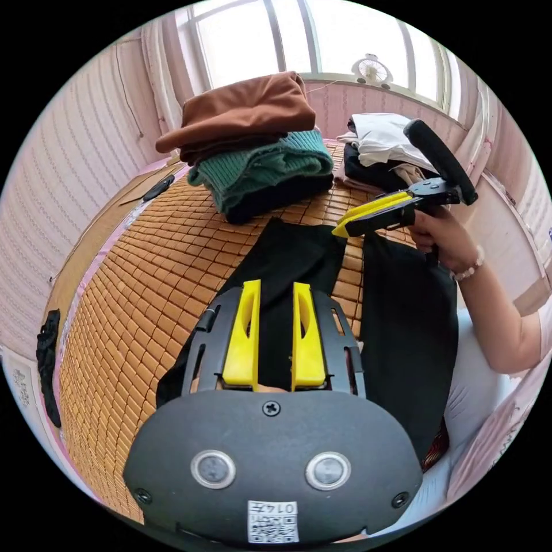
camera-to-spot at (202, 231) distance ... 409 mm
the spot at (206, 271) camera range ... 336 mm
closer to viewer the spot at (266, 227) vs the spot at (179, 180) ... The spot at (266, 227)
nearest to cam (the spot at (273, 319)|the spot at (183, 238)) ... The spot at (273, 319)
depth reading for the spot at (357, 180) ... 382 mm
